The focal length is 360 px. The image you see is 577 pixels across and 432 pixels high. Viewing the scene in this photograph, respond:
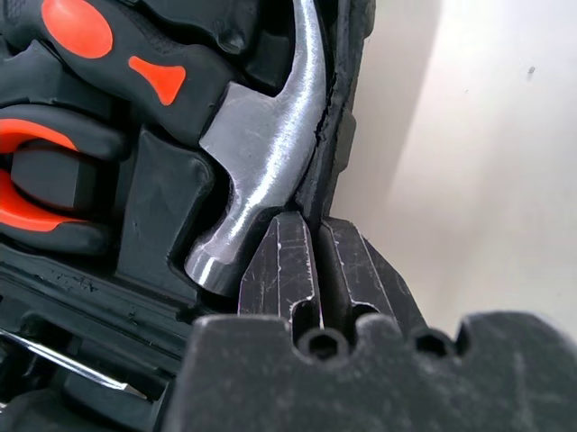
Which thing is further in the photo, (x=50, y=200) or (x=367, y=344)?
(x=50, y=200)

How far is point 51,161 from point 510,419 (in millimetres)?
140

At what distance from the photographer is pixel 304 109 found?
0.10 meters

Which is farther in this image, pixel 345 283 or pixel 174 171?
pixel 174 171

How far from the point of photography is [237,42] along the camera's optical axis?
109 millimetres

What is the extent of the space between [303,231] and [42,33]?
0.341 feet

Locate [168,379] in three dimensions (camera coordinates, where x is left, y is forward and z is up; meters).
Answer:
(0.037, 0.114, -0.053)

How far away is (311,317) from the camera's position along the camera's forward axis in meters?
0.06

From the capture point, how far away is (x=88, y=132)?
114 mm

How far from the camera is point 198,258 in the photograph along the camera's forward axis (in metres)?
0.11

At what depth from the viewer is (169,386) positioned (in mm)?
115

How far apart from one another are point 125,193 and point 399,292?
102 millimetres

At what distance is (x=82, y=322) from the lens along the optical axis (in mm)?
119

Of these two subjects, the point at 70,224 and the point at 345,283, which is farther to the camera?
the point at 70,224

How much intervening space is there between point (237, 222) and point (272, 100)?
1.44 inches

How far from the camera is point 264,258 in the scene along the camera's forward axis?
0.08m

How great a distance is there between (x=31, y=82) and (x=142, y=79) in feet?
0.14

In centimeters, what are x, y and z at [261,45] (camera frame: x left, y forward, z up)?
(0.7, 11.3, 5.4)

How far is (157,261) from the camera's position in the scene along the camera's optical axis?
0.362ft

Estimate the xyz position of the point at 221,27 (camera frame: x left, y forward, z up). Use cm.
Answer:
(1.9, 10.7, 5.7)

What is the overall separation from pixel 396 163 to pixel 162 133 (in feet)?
0.28
